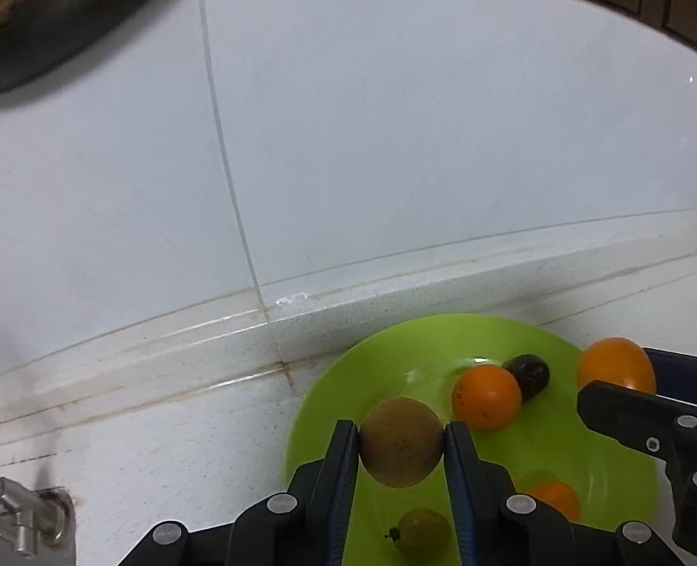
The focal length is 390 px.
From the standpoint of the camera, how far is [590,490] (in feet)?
0.543

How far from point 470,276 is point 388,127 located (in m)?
0.125

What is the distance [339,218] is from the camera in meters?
0.230

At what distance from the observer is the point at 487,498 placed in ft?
0.237

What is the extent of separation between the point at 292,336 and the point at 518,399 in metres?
0.150

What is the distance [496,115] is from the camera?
0.690ft

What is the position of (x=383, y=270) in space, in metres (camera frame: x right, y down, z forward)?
(0.024, -0.008, 0.261)

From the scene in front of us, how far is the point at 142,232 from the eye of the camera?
19.7cm

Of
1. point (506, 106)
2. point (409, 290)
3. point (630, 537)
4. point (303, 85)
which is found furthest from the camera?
point (409, 290)

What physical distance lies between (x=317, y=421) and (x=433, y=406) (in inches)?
2.84

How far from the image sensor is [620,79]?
0.204 m

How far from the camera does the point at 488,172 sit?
0.773 ft

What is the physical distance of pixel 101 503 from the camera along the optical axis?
190 mm

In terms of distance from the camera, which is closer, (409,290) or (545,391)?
(545,391)

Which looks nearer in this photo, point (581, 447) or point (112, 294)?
point (581, 447)

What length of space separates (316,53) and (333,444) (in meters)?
0.171

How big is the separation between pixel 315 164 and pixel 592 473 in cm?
23.8

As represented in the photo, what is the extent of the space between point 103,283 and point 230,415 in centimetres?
12.1

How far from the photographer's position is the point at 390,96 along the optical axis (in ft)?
0.625

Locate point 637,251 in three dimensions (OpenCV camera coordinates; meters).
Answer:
(0.284, -0.042, 0.308)

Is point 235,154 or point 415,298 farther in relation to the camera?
point 415,298

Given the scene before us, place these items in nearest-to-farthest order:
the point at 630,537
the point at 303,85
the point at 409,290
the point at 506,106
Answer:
the point at 630,537, the point at 303,85, the point at 506,106, the point at 409,290

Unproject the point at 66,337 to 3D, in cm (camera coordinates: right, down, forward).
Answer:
(-19.7, 2.9, 21.5)
